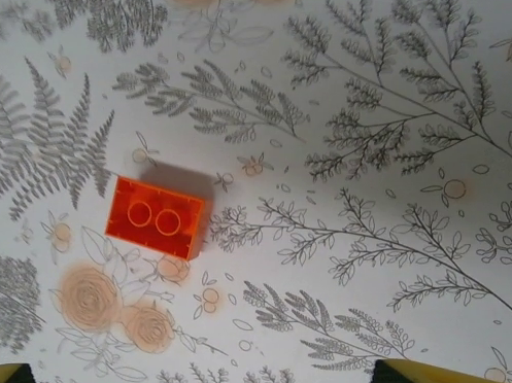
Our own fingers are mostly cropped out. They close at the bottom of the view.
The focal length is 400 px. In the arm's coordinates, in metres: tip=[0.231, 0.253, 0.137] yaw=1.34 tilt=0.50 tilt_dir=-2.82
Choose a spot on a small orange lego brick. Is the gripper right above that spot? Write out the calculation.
Small orange lego brick: at (161, 219)
Where the gripper would land: (266, 291)
Offset right in the picture ≈ -0.049 m
Offset up in the picture ≈ 0.039 m
Picture right, in the arm's axes = (cos(yaw), sin(yaw)) = (cos(1.34), sin(1.34)) = (0.229, 0.973)
Picture up, in the arm's axes = (-sin(yaw), cos(yaw)) = (-0.973, 0.229)
Move = offset right × picture right + offset up × picture up = -0.049 × (0.229, 0.973) + 0.039 × (-0.973, 0.229) = (-0.049, -0.039) m
Target = tip + move = (0.231, 0.253) + (-0.049, -0.039) = (0.182, 0.214) m
Distance to move = √((-0.049)² + (-0.039)²) = 0.063 m
Lined up (within 0.02 m)? 0.063 ≥ 0.02, so no
